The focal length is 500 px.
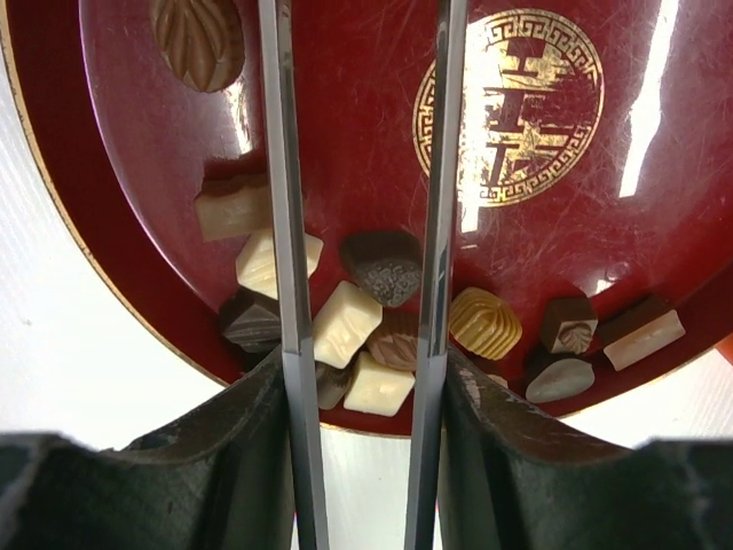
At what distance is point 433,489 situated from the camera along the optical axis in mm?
107

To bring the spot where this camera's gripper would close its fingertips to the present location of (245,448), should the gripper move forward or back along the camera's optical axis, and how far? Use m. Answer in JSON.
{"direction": "back", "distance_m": 0.082}

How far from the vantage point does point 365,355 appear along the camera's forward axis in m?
0.224

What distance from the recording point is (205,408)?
8.9 centimetres

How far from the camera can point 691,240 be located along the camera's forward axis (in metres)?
0.217

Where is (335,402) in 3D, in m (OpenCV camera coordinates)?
(-0.014, 0.057, 0.220)

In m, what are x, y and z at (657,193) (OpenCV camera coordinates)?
(0.121, -0.034, 0.202)

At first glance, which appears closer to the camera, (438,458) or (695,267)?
(438,458)

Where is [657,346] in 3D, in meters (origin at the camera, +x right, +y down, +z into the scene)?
(0.139, 0.034, 0.233)

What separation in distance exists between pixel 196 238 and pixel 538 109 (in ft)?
0.445

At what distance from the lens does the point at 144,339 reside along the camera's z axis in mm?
221

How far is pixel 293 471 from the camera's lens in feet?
0.346

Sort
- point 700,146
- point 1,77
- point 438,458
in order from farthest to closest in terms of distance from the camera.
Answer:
1. point 700,146
2. point 1,77
3. point 438,458

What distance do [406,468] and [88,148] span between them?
0.241 meters

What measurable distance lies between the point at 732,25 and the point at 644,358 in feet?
0.474

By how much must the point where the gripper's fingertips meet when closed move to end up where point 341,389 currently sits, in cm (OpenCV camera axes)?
(-1.1, 3.1, 6.8)

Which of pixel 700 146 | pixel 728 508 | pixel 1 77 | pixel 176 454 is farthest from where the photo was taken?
pixel 700 146

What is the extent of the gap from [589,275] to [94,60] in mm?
209

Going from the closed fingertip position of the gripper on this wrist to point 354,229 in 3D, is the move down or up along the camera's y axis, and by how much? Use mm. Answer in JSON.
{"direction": "up", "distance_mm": 37}

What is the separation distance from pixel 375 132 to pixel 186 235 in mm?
81

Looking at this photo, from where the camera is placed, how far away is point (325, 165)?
0.180 metres

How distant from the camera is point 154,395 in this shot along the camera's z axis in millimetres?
242

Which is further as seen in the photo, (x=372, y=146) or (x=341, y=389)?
(x=341, y=389)

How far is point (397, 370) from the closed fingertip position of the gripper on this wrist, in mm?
81

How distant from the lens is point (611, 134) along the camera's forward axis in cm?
18.5

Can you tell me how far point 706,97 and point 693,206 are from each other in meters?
0.048
